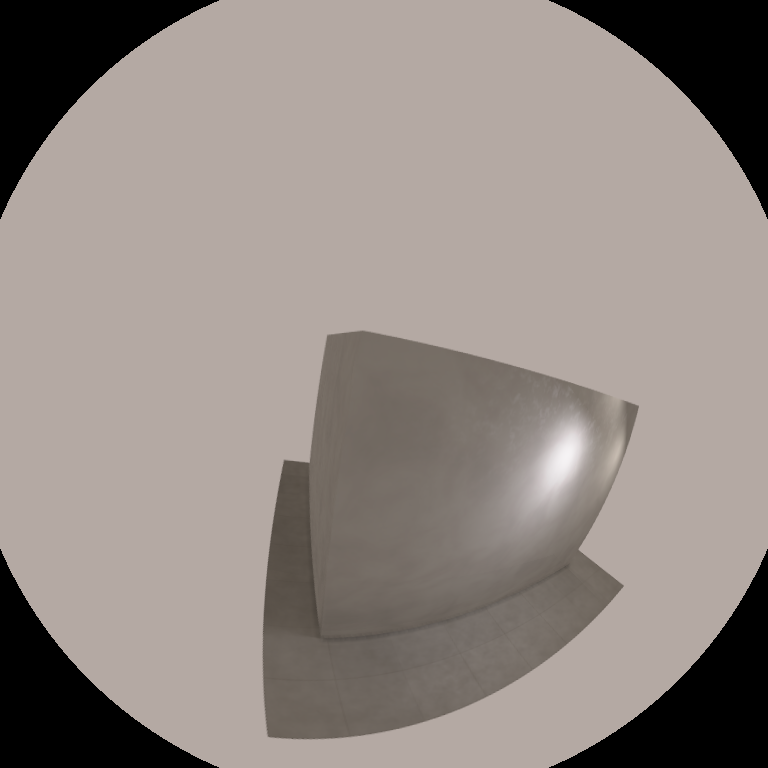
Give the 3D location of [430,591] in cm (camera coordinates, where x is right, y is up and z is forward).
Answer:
(32.0, -142.8, 130.1)

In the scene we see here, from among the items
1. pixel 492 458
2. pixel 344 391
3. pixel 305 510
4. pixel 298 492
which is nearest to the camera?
pixel 344 391

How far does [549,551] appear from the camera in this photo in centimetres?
170.7

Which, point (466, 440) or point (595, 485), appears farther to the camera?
point (595, 485)

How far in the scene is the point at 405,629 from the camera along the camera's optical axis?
1.383 metres

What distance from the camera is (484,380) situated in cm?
105.2

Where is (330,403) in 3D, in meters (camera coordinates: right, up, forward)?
(-0.350, -0.128, 1.620)

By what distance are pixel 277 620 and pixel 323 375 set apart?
8.495 ft

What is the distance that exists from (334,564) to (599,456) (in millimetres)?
2249

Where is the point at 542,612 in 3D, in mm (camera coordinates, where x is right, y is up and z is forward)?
(1608, -2318, 1421)

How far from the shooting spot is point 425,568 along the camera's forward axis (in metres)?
1.218

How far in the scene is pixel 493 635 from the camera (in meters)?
1.264

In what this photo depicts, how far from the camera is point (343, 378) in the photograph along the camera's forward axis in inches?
46.32

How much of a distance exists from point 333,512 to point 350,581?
548 millimetres

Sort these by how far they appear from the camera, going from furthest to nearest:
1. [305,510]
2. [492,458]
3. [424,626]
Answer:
1. [305,510]
2. [424,626]
3. [492,458]

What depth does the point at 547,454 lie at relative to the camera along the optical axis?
130.3cm

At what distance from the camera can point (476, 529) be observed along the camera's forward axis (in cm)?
125.4

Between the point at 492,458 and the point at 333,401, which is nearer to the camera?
the point at 492,458

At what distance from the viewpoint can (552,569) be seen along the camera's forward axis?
1910 millimetres

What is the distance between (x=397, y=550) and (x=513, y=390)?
3.316 feet

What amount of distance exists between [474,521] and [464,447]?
0.535m

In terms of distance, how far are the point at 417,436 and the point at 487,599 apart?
2054 mm
